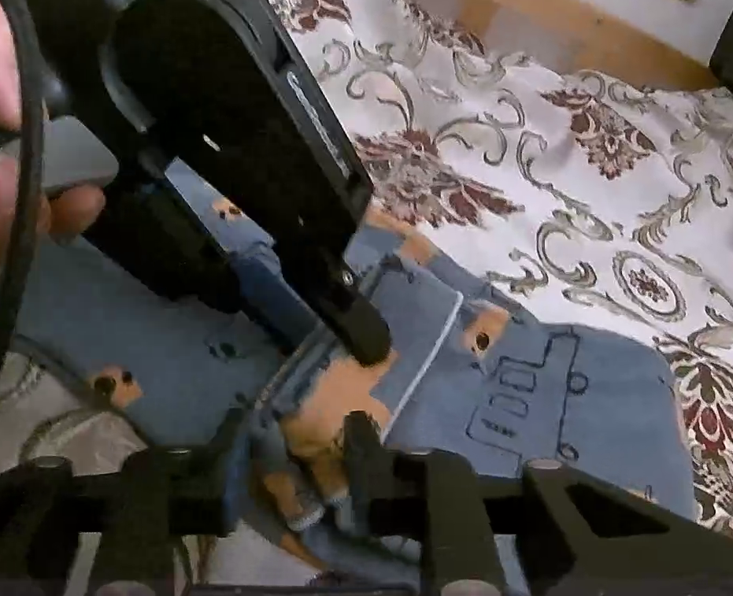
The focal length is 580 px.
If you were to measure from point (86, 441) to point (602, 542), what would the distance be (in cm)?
14.2

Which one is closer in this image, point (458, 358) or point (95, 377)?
point (95, 377)

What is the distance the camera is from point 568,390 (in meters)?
0.237

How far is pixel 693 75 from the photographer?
773 mm

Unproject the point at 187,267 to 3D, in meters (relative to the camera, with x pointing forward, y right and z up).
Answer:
(0.199, -0.062, 0.011)

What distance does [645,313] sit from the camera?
14.46 inches

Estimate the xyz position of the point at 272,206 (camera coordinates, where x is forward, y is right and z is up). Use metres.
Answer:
(0.175, -0.028, 0.028)

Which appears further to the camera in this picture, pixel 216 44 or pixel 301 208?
pixel 301 208

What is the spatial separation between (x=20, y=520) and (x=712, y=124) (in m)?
0.756

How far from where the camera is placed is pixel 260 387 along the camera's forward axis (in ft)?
0.639

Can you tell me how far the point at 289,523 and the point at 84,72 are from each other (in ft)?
0.437

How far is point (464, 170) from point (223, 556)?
0.436m

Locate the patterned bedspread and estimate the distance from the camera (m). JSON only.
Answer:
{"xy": [568, 152], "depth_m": 0.558}

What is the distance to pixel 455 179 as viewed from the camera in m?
0.442

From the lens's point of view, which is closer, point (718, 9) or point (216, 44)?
point (216, 44)

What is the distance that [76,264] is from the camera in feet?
0.674

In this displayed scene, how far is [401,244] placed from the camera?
0.299 metres

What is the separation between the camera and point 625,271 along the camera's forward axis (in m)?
0.413
